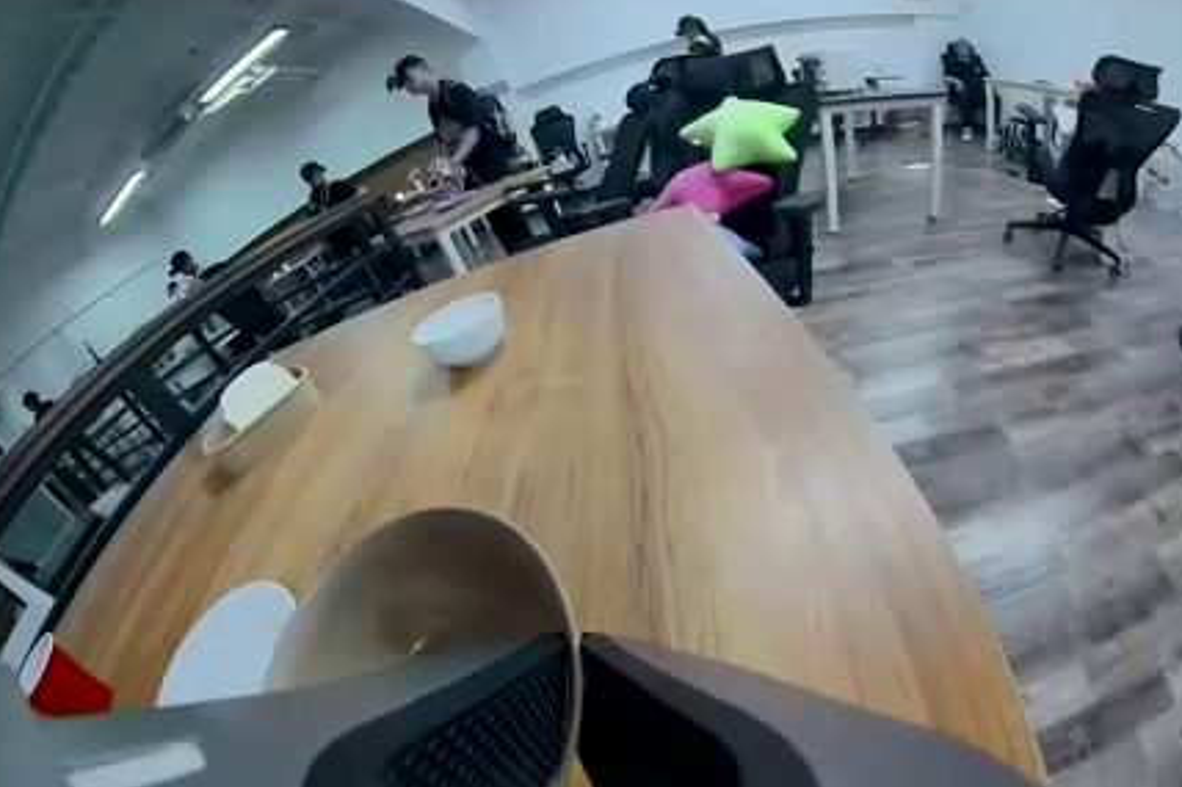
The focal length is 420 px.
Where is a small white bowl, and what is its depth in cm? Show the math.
Location: (457, 335)
Endpoints: (428, 352), (504, 314)
Size in pixels = √((504 - 428)² + (352 - 314)²) = 85 px
Physical size ≈ 8.5 cm
Distance from the camera = focal length · physical size / size in pixels = 420 · 8.5 / 85 = 42.0 cm
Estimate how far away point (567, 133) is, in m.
4.202
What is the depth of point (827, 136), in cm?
177.8
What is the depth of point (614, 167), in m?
1.710
